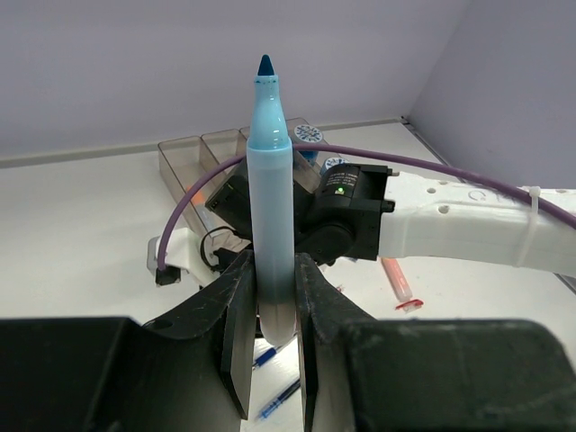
> Can you tell if pixel [411, 297] is closer to the camera than pixel [418, 76]? (Y/N)
Y
> Tell me how far into the scene pixel [235, 38] sits, measured from the camera.
Roughly 613 mm
> Say whether pixel [363, 160] sits closer to the lens than pixel [123, 100] does. (Y/N)
N
> How far from the camera would you say pixel [145, 211] is?
Roughly 567 mm
